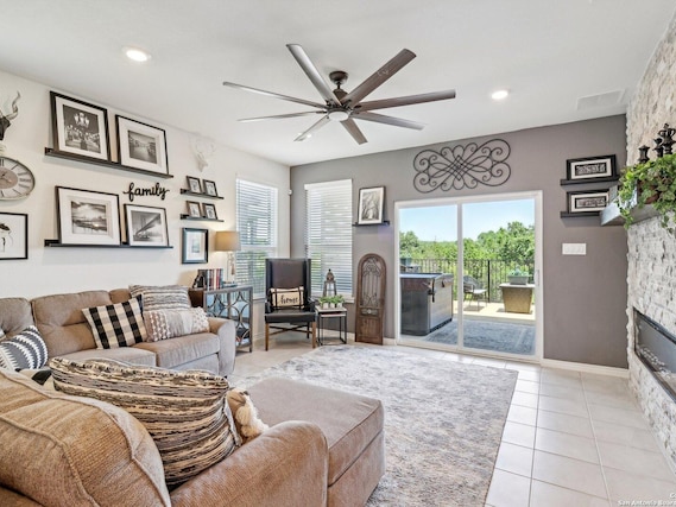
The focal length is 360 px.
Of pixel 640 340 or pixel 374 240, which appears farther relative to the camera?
pixel 374 240

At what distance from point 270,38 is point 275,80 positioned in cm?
59

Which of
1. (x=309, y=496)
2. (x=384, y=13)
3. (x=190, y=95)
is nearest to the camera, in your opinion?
(x=309, y=496)

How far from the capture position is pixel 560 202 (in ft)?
13.5

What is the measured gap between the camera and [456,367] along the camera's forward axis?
4.05m

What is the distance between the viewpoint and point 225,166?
4.91 meters

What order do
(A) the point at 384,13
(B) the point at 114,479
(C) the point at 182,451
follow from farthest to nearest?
(A) the point at 384,13
(C) the point at 182,451
(B) the point at 114,479

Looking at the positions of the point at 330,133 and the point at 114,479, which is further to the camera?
the point at 330,133

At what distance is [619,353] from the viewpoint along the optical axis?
383 cm

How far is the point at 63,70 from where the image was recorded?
9.53ft

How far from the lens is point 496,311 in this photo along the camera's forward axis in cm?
461

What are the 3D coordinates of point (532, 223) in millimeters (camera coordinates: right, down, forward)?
(2354, -360, 4344)

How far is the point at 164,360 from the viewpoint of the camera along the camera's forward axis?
9.88 ft

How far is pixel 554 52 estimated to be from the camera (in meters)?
2.63

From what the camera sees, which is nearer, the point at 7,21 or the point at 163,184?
the point at 7,21

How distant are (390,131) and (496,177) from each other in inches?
57.4

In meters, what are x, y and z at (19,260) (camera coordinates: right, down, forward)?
(-2.66, 0.06, 3.03)

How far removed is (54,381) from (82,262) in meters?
2.79

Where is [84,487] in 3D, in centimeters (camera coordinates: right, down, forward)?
(-50, 47, 72)

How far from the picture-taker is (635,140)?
3.34 metres

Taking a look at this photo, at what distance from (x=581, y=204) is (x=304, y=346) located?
3.81 metres

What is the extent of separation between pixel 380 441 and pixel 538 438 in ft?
4.46

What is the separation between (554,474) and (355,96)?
2728 mm
